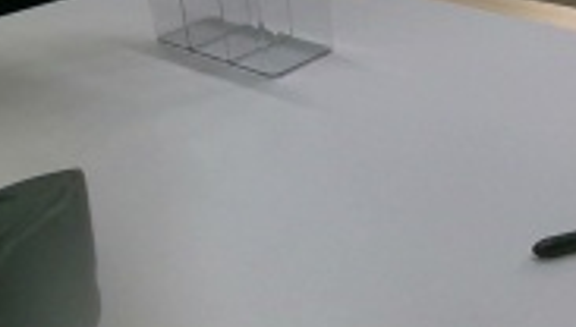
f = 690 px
### Which lies at a shorter distance from the camera: point column 177, row 312 or point column 505, row 99?
Point column 177, row 312.

### How far does point column 332, row 89 sit from point column 508, row 7?
24.1 cm.

### which one is more distant point column 14, row 158 or point column 234, row 300
Point column 14, row 158.

### Check whether the distance from the camera to point column 243, row 309 is below 40 cm.
Yes.

